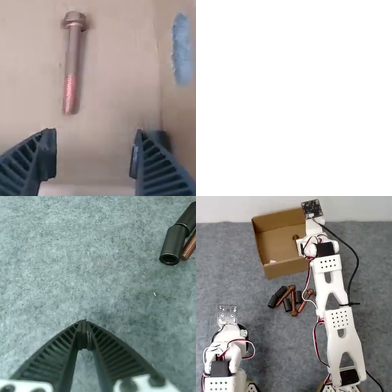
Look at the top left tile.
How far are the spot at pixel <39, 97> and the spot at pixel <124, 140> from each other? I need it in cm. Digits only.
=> 6.5
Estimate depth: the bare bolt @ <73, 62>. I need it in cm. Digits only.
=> 21.7
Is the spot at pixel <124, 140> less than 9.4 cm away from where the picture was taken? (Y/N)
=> N
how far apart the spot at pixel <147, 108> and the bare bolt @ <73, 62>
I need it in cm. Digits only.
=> 6.1
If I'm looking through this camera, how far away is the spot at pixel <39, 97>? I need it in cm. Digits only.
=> 22.0
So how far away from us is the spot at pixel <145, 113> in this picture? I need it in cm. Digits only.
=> 22.4
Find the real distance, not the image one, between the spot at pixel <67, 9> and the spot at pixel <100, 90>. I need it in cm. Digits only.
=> 6.9
